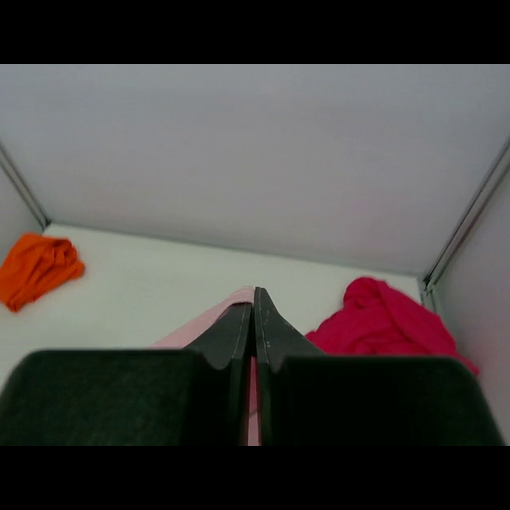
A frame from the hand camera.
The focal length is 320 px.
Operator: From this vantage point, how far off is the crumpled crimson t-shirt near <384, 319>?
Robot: 26 inches.
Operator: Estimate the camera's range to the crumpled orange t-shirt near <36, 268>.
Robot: Maybe 31 inches.
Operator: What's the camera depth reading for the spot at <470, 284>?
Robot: I'd estimate 26 inches.
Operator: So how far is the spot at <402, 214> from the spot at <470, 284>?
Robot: ~8 inches
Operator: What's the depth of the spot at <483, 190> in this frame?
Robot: The depth is 25 inches.
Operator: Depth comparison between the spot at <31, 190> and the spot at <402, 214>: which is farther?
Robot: I'd go with the spot at <31, 190>.
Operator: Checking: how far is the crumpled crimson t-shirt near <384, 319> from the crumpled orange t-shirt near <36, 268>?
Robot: About 33 inches, straight-line.
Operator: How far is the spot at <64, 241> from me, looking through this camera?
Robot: It's 34 inches away.
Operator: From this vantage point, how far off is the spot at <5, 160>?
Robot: About 34 inches from the camera.
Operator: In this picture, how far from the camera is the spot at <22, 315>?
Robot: About 30 inches.
